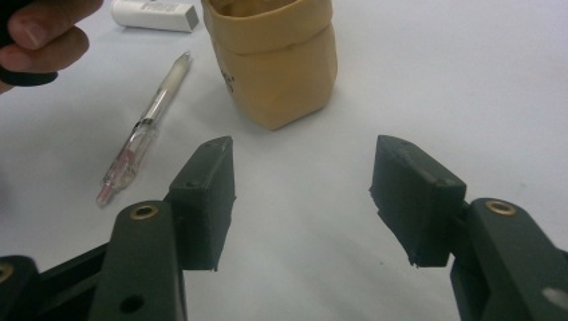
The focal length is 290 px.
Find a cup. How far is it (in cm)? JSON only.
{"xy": [275, 60], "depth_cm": 14.8}
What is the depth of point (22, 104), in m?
0.252
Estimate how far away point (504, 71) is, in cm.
19.1
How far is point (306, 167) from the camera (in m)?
0.170
